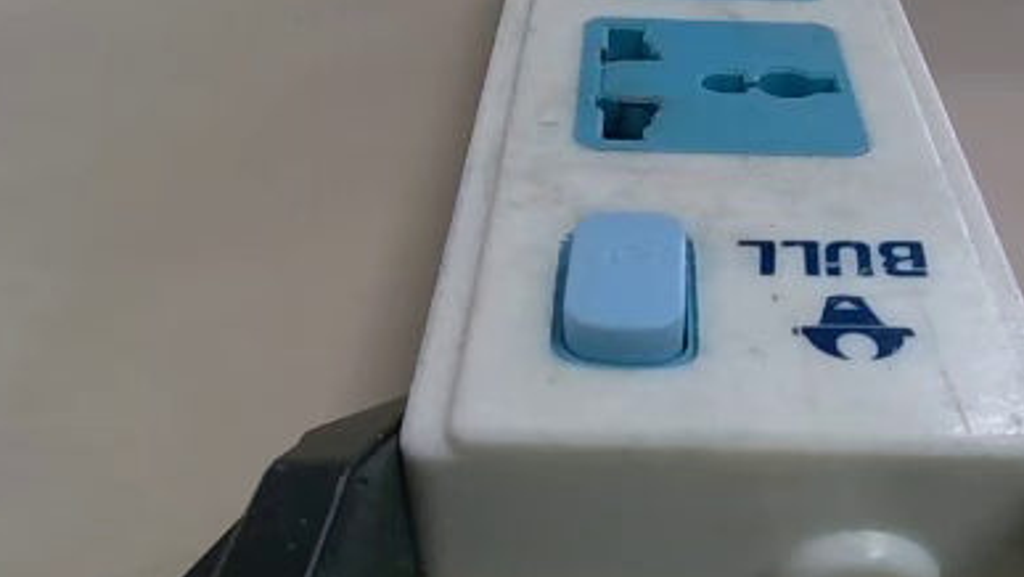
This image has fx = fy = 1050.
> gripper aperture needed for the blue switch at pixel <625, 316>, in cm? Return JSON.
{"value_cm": 1.1}
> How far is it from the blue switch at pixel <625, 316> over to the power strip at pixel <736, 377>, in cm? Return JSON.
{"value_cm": 1.1}
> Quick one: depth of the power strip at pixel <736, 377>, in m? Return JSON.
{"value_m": 0.089}
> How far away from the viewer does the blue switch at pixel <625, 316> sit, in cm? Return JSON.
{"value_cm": 8.9}
